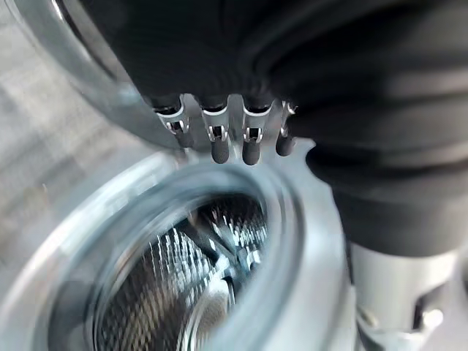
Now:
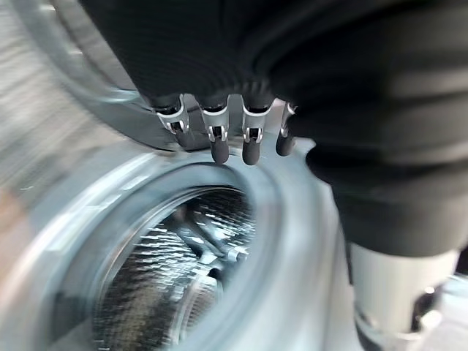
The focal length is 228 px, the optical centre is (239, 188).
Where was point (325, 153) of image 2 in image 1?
on the gripper
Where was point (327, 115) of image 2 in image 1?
on the gripper
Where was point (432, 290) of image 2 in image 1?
on the gripper
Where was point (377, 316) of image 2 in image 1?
on the gripper
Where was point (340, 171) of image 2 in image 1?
on the gripper
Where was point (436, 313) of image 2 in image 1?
on the gripper
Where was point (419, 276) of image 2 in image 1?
on the gripper
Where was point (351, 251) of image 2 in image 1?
on the gripper
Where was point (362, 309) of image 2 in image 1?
on the gripper
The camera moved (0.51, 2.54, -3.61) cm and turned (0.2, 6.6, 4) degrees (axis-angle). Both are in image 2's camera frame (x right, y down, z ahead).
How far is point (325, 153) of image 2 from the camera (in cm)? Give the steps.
Match in image 1: it moves with the camera, so can't triangulate
Depth by eye ~ 6.5 cm
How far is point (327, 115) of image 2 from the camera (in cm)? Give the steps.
Match in image 1: it moves with the camera, so can't triangulate
Depth by eye ~ 5.7 cm
